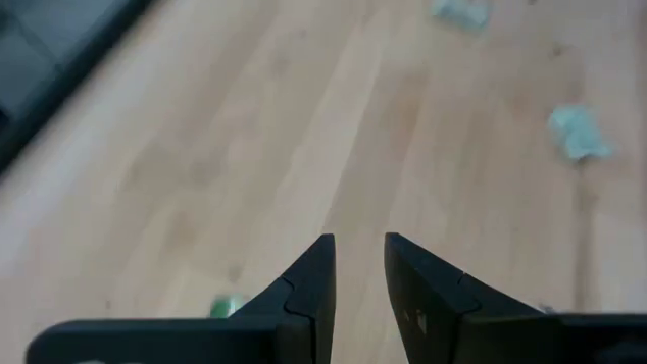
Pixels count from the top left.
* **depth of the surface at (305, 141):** 11.7in
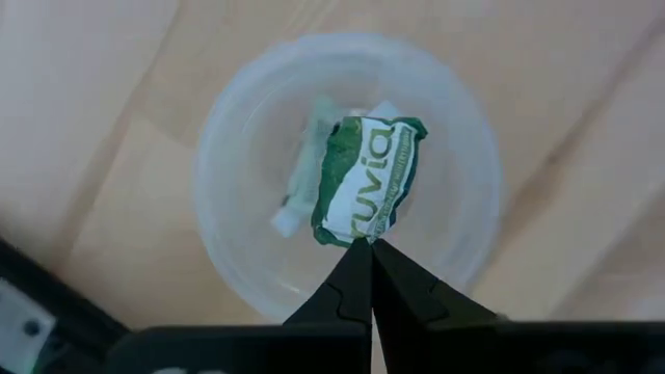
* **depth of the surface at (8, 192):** 7.6in
